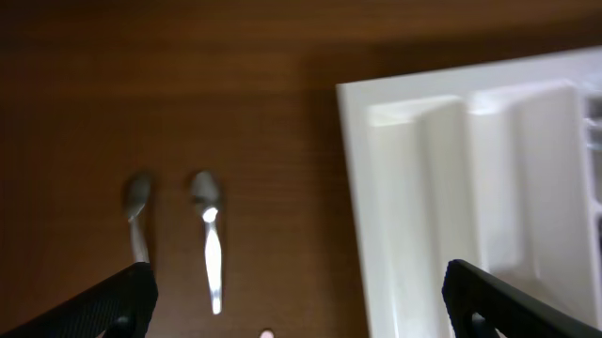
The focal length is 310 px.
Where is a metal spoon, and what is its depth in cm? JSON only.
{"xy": [205, 191], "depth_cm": 29.2}
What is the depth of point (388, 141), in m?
0.28
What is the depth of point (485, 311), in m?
0.07
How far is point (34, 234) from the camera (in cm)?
30.3
